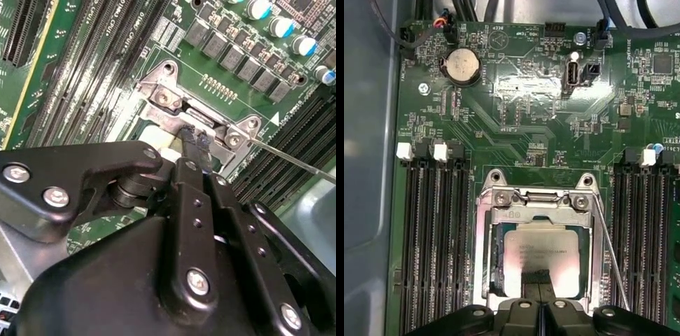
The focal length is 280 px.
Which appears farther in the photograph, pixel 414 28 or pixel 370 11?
pixel 414 28

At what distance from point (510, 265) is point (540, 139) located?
0.249ft

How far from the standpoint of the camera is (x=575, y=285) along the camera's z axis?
6.13 inches

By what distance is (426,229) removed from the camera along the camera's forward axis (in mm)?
167

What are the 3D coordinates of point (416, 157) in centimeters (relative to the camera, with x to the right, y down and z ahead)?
(-5.3, -0.6, 15.6)

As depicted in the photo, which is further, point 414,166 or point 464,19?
point 464,19

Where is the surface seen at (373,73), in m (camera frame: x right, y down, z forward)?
(-0.074, -0.051, 0.150)

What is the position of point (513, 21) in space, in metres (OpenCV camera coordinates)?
(0.001, -0.099, 0.188)

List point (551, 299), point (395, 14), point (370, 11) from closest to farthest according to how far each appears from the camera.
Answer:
point (551, 299), point (370, 11), point (395, 14)

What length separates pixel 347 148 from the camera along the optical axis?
0.430ft

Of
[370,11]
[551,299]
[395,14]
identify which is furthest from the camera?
[395,14]

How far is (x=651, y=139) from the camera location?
0.166 m

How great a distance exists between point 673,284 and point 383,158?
18.1 centimetres

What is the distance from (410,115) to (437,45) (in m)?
0.046

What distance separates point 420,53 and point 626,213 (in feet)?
0.521

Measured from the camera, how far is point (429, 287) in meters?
0.166

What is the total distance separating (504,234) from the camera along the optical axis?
0.533 feet

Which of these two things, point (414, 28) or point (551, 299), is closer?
point (551, 299)

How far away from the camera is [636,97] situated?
16.8 centimetres

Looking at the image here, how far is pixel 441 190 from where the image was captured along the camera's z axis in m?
0.166

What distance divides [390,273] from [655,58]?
0.208 metres

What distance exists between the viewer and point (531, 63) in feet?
0.561
